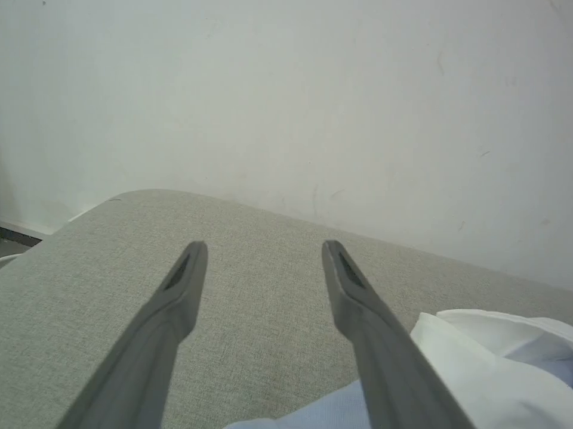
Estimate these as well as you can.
The spot at (500, 182) is at a depth of 47 cm.
The estimated distance from the spot at (385, 96) to the spot at (525, 72) is 18 cm.
The scene depth at the spot at (427, 273) is 35 cm.
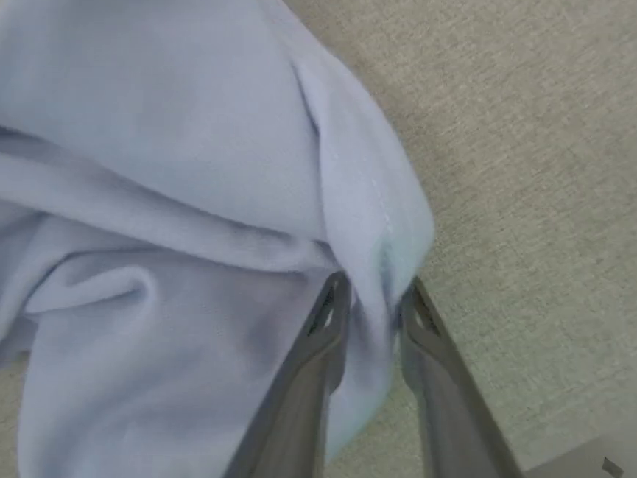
The spot at (353, 14) is at a depth of 14 cm.
The estimated distance from the spot at (589, 23) to the spot at (447, 23) is 5 cm.
The scene depth at the spot at (382, 66) is 13 cm.
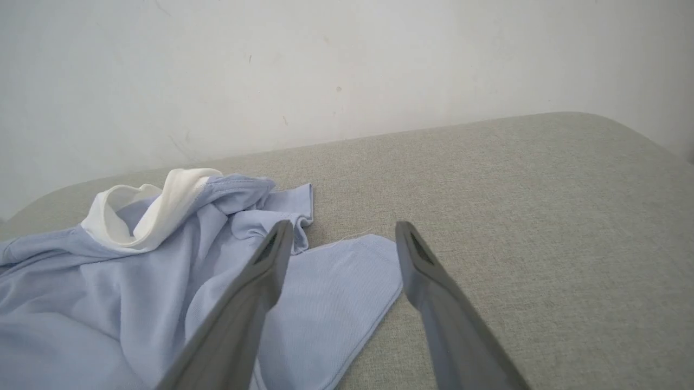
The spot at (164, 212) is at a depth of 23 cm.
The estimated distance from the spot at (178, 110) to the spot at (146, 323) is 48 cm.
The scene depth at the spot at (178, 110) is 54 cm.
